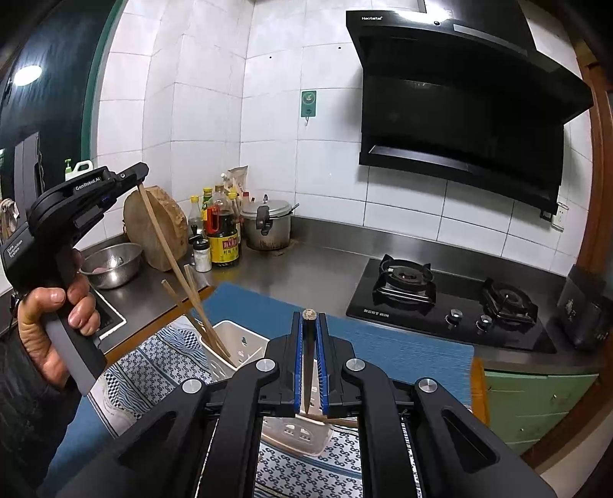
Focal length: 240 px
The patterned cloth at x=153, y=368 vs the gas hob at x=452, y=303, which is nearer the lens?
Should be the patterned cloth.
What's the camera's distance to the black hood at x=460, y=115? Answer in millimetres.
About 598 millimetres from the camera.
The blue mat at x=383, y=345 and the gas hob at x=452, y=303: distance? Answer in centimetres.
It comes to 39.2 centimetres.
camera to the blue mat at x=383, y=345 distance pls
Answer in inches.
About 18.0 inches.
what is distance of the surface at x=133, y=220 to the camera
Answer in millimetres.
It's 740 millimetres away.
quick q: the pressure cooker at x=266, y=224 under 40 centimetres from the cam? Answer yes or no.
No
